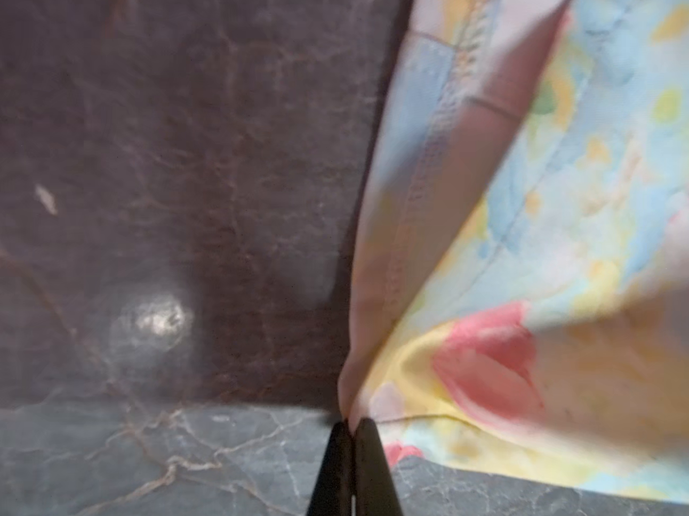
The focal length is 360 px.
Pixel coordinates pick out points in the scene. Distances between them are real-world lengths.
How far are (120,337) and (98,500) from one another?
0.164ft

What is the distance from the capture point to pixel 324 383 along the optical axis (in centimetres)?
10.4

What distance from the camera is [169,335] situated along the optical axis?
8.9cm

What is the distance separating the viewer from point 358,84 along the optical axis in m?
0.075

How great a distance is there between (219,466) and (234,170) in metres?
0.081

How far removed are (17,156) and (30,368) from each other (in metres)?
0.046

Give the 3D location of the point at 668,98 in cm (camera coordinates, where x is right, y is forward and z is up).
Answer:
(7.2, 7.6, 3.3)

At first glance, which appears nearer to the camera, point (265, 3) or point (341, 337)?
point (265, 3)

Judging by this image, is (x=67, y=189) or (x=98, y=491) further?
(x=98, y=491)

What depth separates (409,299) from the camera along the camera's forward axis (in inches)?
3.62

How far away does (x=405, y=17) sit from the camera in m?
0.072

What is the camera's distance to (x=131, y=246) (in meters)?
0.080

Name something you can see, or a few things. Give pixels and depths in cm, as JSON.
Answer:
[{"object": "floral skirt", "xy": [565, 196], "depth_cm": 8.1}]

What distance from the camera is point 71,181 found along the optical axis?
0.073 meters

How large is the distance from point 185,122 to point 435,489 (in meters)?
0.134

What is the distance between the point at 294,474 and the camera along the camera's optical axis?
0.375 feet

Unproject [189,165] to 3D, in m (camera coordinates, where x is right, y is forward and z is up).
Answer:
(-0.033, 0.076, 0.018)

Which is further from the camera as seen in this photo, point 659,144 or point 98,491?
point 98,491
